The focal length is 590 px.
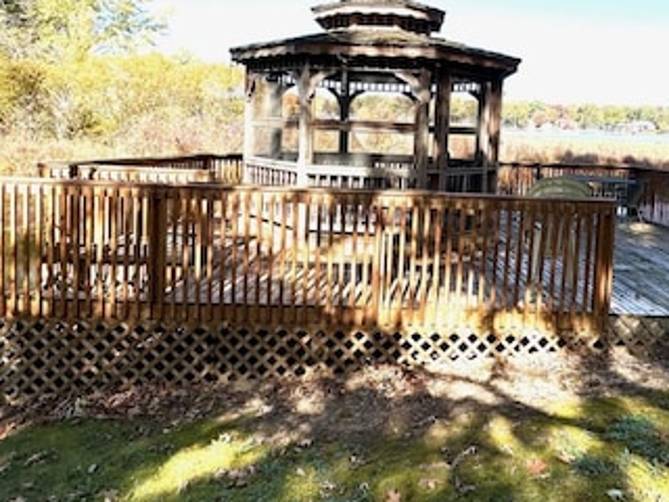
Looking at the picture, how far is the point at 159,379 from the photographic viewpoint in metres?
5.23

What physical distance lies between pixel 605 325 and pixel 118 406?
156 inches

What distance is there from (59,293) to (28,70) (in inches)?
741

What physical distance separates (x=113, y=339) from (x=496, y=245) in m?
3.28

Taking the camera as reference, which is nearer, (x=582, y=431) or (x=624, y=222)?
(x=582, y=431)

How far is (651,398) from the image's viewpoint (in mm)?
4122

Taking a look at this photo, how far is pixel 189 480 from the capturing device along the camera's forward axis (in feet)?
12.4

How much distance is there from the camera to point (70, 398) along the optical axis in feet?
17.2

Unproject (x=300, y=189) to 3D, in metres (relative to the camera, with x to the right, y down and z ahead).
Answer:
(-0.26, -0.54, 4.87)

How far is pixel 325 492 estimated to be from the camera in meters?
3.43

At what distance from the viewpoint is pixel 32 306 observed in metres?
5.18

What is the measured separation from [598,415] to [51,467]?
357cm

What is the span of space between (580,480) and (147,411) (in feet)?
10.4

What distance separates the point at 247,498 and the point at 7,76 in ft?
69.2

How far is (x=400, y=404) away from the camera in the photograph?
4438 millimetres

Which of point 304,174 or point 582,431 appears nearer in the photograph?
point 582,431

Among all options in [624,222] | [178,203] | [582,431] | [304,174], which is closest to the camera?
[582,431]

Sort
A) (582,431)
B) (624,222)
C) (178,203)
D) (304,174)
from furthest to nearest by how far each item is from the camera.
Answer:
(624,222) → (304,174) → (178,203) → (582,431)

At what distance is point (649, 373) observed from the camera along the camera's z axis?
465 centimetres

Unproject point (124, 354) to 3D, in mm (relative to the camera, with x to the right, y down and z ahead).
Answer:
(-1689, 795, 5257)

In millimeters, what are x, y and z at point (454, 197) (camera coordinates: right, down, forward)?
(997, -455, 4712)

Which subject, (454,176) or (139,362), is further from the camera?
(454,176)

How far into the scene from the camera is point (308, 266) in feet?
16.6
